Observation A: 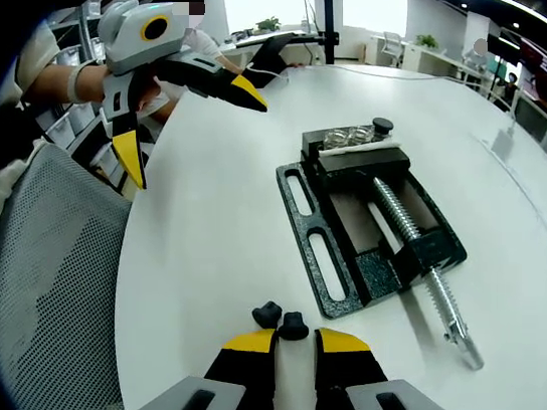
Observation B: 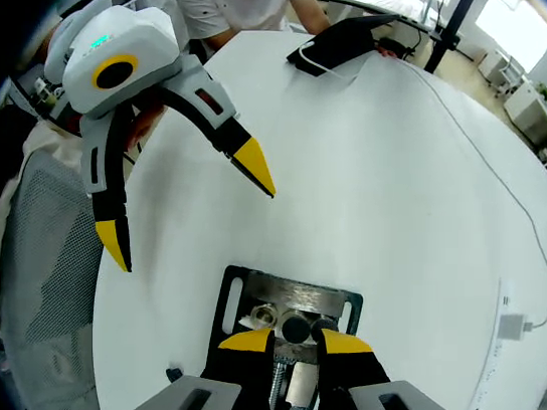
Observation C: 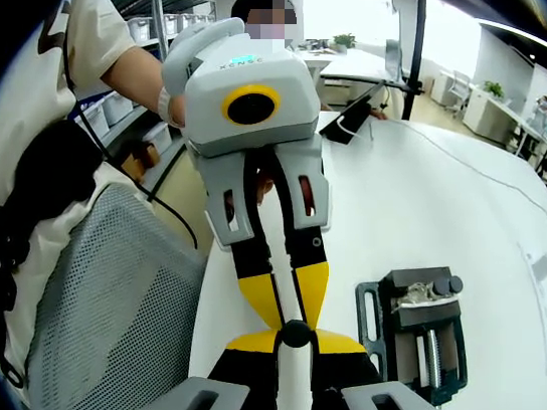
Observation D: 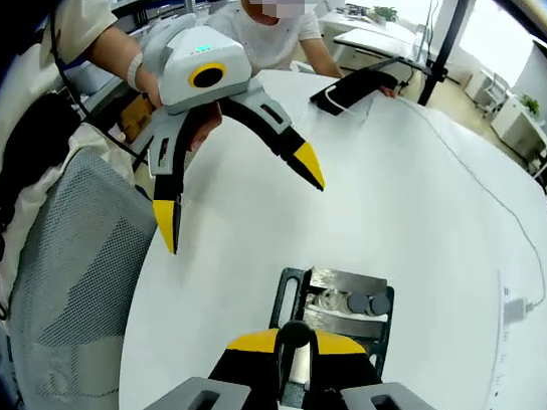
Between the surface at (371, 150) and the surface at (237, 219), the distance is 0.252 m.
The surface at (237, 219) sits 0.271 m from the camera.
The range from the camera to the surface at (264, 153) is 0.331 m.
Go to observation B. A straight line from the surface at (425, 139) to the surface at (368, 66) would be 0.190 m long.
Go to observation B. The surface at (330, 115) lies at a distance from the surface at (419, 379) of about 0.362 m.
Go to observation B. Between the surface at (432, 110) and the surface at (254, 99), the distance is 0.316 m.
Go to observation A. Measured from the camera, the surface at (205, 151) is 0.275 m away.
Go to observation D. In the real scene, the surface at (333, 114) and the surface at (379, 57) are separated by 3.545 m, point to point.
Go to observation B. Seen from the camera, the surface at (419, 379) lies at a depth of 0.139 m.
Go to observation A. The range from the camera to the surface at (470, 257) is 0.127 m.
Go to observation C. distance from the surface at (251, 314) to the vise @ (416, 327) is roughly 0.174 m
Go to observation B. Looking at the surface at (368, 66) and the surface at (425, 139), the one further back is the surface at (368, 66).
